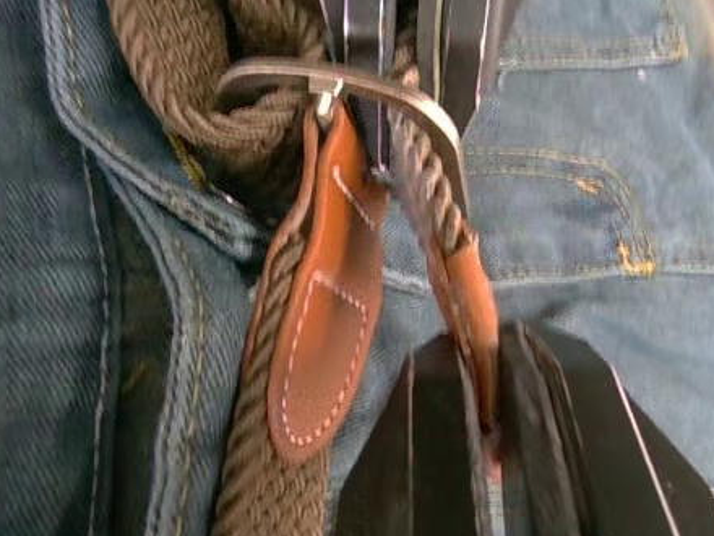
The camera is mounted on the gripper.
<question>Let me know the depth of the surface at (x=309, y=520). (Unit: metres) No need to be exact.</question>
<answer>0.10</answer>
<question>Find which of the surface at (x=586, y=163) and the surface at (x=205, y=502) lies farther from the camera.</question>
<answer>surface at (x=586, y=163)</answer>
<question>I want to know how far the surface at (x=291, y=233) is from the camera. (Unit: metres) No need to be exact.</question>
<answer>0.10</answer>
<question>Answer this for the image: the surface at (x=177, y=330) closer to the camera than the surface at (x=648, y=268)? Write 1 for yes and 0 for no.</question>
<answer>1</answer>
<question>How far is the surface at (x=648, y=268) to the surface at (x=177, y=330)? (Unit: metres) No need to be exact.</question>
<answer>0.17</answer>
